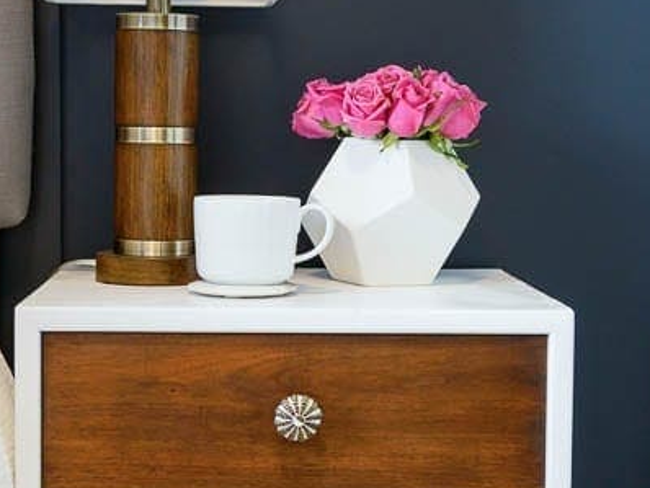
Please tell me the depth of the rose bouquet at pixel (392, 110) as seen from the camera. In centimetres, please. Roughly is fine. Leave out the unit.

191

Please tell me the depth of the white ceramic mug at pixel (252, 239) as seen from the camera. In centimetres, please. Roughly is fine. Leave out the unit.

181

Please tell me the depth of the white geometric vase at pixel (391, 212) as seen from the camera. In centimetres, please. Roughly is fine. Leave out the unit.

187

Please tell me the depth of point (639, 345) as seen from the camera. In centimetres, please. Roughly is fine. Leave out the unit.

213

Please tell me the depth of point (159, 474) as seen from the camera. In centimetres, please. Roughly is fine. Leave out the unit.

174

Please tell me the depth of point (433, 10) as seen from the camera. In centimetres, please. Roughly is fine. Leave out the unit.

210

